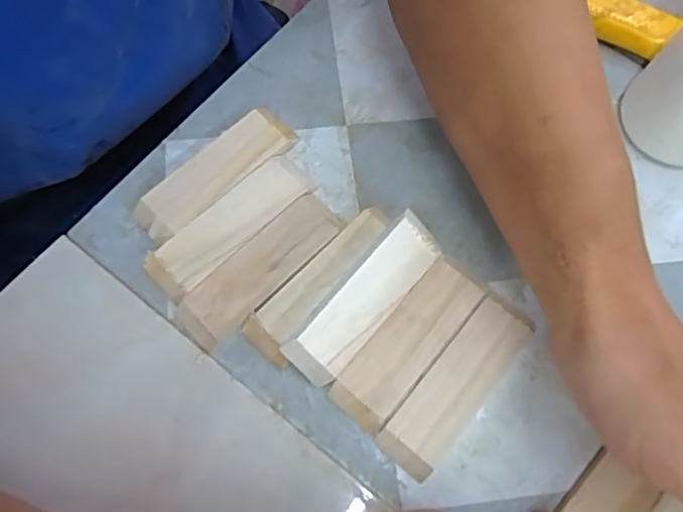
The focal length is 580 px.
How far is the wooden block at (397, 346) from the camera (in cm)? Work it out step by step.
Edges: (465, 274), (349, 415)
Actual size ≈ 9.1 cm
Size in the image = √((465 - 349)² + (415 - 274)²) = 183 px
Distance from the camera = focal length × actual size / size in the image = 580 × 9.1 / 183 = 28.8 cm
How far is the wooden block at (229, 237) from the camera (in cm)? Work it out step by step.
Edges: (157, 282), (297, 166)
Actual size ≈ 9.7 cm
Size in the image = √((297 - 157)² + (282 - 166)²) = 182 px
Distance from the camera = focal length × actual size / size in the image = 580 × 9.7 / 182 = 30.9 cm
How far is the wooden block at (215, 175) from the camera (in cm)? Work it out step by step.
Edges: (142, 227), (280, 121)
Actual size ≈ 9.6 cm
Size in the image = √((280 - 142)² + (227 - 121)²) = 174 px
Distance from the camera = focal length × actual size / size in the image = 580 × 9.6 / 174 = 32.0 cm
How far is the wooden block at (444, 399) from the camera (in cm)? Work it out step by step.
Edges: (512, 313), (397, 463)
Actual size ≈ 9.3 cm
Size in the image = √((512 - 397)² + (463 - 313)²) = 189 px
Distance from the camera = focal length × actual size / size in the image = 580 × 9.3 / 189 = 28.5 cm
